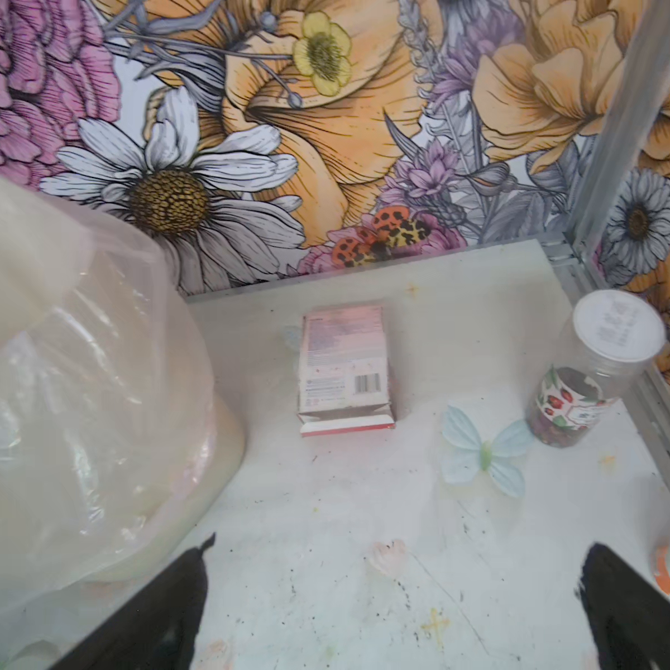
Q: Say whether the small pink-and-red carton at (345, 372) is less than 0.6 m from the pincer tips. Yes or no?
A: yes
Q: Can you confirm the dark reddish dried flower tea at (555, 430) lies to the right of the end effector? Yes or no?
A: yes
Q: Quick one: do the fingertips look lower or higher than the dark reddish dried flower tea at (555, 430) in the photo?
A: lower
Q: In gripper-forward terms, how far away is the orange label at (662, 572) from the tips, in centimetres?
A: about 15 cm
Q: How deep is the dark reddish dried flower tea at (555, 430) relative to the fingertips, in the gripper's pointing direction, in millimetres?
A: about 240 mm
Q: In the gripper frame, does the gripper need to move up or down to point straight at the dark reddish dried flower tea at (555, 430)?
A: down
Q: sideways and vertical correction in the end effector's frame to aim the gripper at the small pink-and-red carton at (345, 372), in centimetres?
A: 5 cm to the left; 12 cm down
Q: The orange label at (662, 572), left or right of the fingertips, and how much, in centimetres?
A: 23 cm to the right
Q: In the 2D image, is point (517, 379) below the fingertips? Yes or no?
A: no
